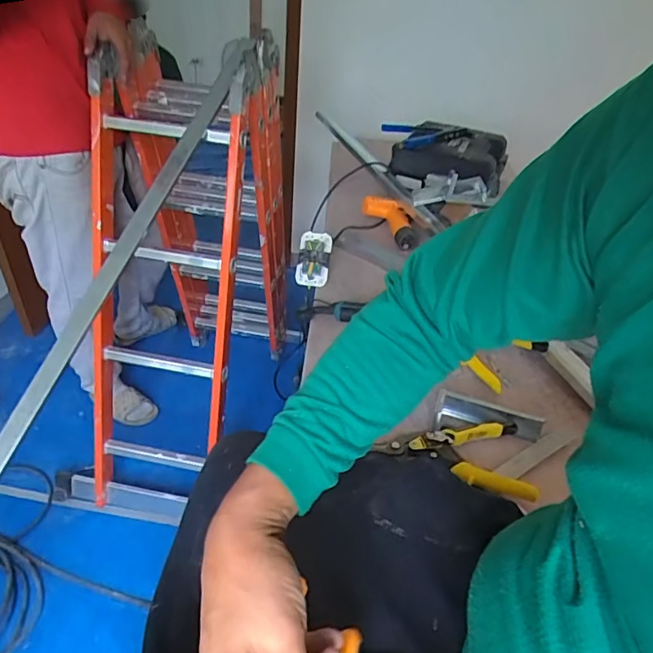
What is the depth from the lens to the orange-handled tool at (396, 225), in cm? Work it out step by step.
Opposite edges: (367, 196), (417, 244)
Real size parallel to the image plane ≈ 17.1 cm
Size in the image = √((417 − 367)² + (244 − 196)²) = 69 px
Focal length ≈ 500 px
Depth = focal length × real size / size in the image = 500 × 17.1 / 69 = 123.9 cm
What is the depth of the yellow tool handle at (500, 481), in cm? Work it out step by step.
Opposite edges: (451, 467), (538, 497)
Real size parallel to the image plane ≈ 12.4 cm
Size in the image = √((538 − 451)² + (497 − 467)²) = 92 px
Depth = focal length × real size / size in the image = 500 × 12.4 / 92 = 67.4 cm
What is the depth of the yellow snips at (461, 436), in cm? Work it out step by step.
Opposite edges: (408, 442), (516, 428)
Real size parallel to the image plane ≈ 15.8 cm
Size in the image = √((516 − 408)² + (442 − 428)²) = 109 px
Depth = focal length × real size / size in the image = 500 × 15.8 / 109 = 72.5 cm
